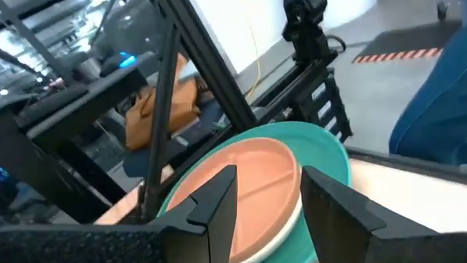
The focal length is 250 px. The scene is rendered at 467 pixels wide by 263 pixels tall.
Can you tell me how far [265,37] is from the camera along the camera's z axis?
3024 millimetres

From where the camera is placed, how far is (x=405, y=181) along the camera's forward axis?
24.3 cm

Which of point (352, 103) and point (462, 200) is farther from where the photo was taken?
point (352, 103)

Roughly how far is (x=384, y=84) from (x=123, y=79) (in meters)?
1.446

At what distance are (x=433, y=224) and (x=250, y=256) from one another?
0.157 meters

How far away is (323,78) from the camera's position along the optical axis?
53.1cm

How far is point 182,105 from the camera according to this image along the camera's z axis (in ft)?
3.716

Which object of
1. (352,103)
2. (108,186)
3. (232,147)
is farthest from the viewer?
(352,103)

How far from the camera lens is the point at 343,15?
8.228 feet

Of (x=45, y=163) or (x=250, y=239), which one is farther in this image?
(x=45, y=163)

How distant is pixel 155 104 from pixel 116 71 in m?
0.453

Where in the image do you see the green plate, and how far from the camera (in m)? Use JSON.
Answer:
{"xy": [326, 148], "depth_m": 0.291}

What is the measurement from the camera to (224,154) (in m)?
0.349

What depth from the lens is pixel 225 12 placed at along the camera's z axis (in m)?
2.768

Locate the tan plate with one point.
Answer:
(237, 190)

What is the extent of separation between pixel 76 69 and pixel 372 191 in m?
1.066

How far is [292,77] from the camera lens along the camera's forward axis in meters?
0.545

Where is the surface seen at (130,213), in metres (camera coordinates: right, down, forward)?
(-0.159, 0.128, 0.393)

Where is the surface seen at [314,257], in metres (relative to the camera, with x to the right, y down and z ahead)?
(0.068, 0.105, 0.206)
